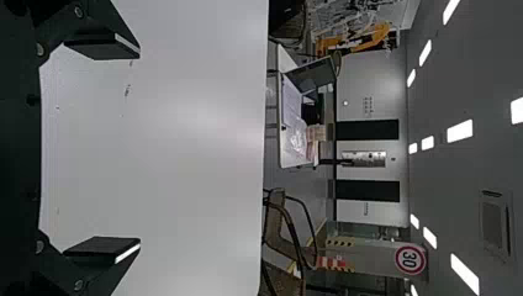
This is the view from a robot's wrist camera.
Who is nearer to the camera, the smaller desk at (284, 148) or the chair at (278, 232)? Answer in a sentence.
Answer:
The smaller desk at (284, 148) and the chair at (278, 232) differ in depth, and the closer of them is the smaller desk.
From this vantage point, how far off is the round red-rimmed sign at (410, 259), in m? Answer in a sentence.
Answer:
The range from the camera to the round red-rimmed sign at (410, 259) is 4.225 m.
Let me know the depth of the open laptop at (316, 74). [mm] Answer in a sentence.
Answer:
Looking through the camera, the open laptop at (316, 74) is about 1366 mm away.
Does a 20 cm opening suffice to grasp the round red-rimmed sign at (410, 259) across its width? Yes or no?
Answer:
No.
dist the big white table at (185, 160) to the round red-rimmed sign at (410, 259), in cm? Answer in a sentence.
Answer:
Measured point to point, the big white table at (185, 160) and the round red-rimmed sign at (410, 259) are 484.7 cm apart.
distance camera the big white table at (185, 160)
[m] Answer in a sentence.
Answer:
The estimated depth of the big white table at (185, 160) from the camera is 0.417 m.
